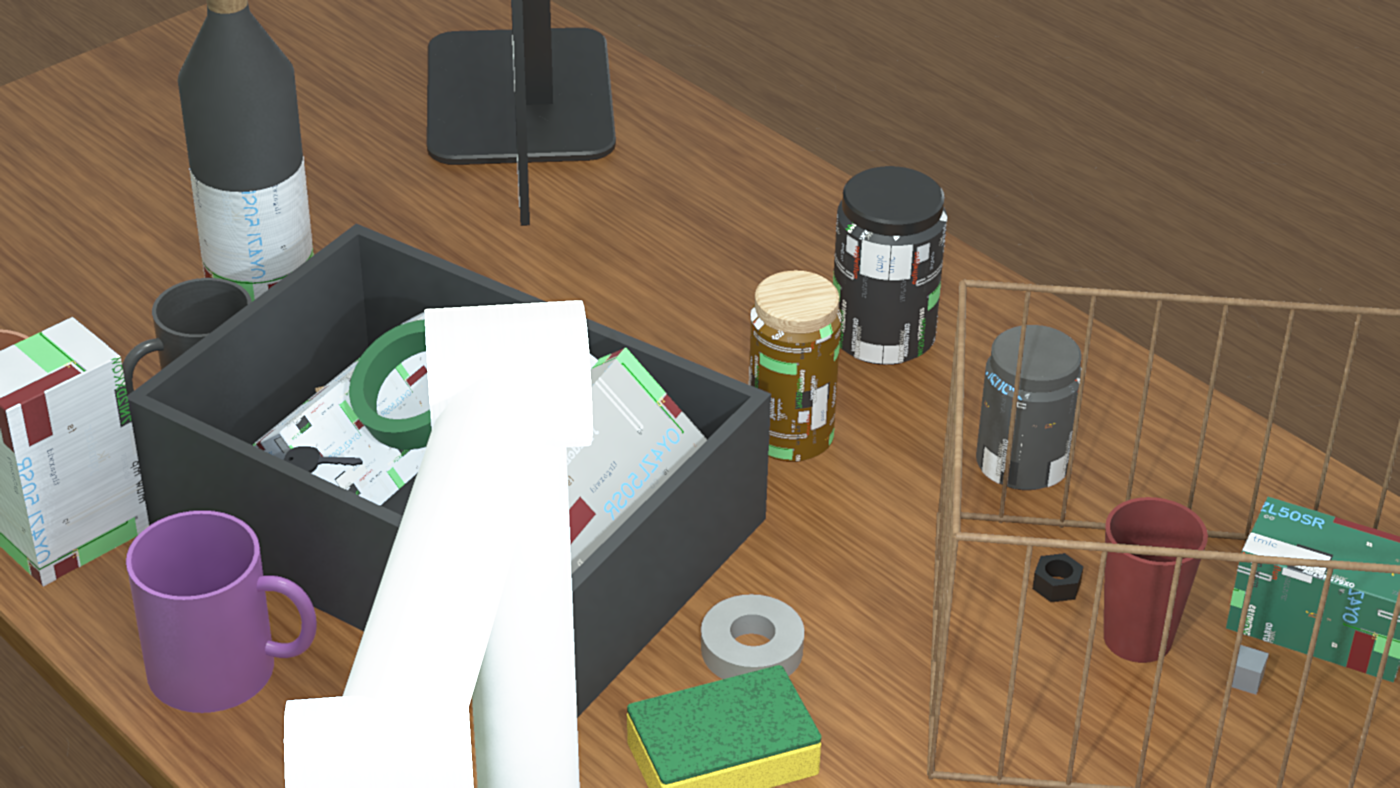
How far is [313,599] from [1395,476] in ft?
5.52

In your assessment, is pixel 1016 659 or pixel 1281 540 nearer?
pixel 1016 659

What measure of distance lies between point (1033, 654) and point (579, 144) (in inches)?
28.21

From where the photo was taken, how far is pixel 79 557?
70.88 inches

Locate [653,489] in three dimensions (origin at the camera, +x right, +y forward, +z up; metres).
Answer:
(-0.033, 1.741, -0.067)

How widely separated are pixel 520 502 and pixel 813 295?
672 millimetres

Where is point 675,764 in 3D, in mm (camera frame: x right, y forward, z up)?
(-16, 1615, -241)

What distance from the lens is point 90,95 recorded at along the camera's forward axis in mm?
2300

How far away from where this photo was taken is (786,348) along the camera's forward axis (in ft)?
6.01

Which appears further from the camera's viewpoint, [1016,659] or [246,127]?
[246,127]

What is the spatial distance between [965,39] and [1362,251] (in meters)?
0.74

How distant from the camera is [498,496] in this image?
1.19 meters

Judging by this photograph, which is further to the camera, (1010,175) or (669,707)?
(1010,175)

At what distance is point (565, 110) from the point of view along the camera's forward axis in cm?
227.3

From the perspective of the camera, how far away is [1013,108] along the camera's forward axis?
12.008 feet

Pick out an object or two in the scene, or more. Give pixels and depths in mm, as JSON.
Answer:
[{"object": "bottle", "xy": [244, 151], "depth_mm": 1886}, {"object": "monitor", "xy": [487, 95], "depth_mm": 2291}]

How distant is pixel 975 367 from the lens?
200.3 cm

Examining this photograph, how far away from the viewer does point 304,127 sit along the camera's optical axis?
2.26 m
